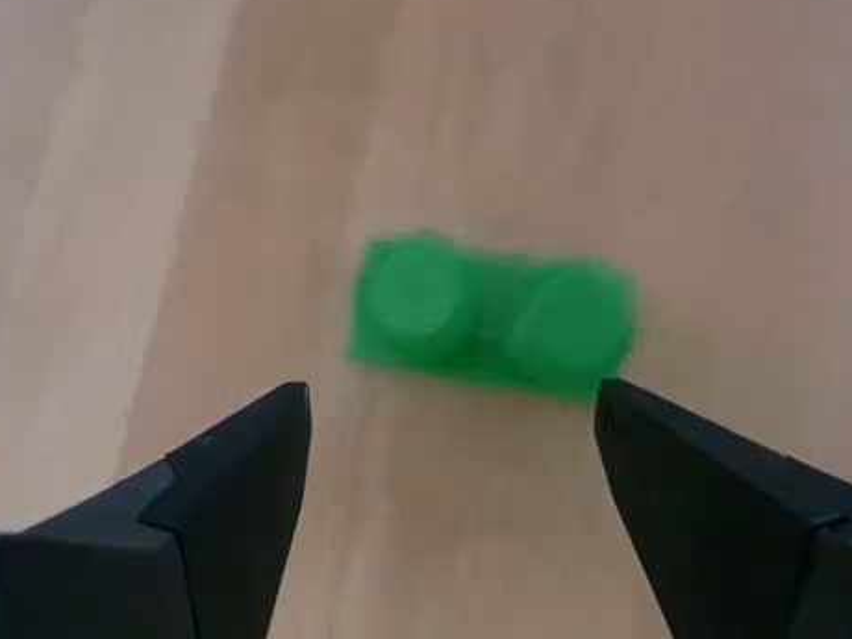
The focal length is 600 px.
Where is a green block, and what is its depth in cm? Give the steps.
Pixel: (471, 315)
Opposite edges: (355, 293), (633, 338)
Size in the image = √((633 − 355)² + (338 − 293)²) = 282 px
Real size ≈ 5.6 cm
Depth = focal length × real size / size in the image = 600 × 5.6 / 282 = 11.9 cm
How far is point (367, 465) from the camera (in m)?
0.15
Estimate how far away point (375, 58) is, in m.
0.17
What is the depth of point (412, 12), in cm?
17.0
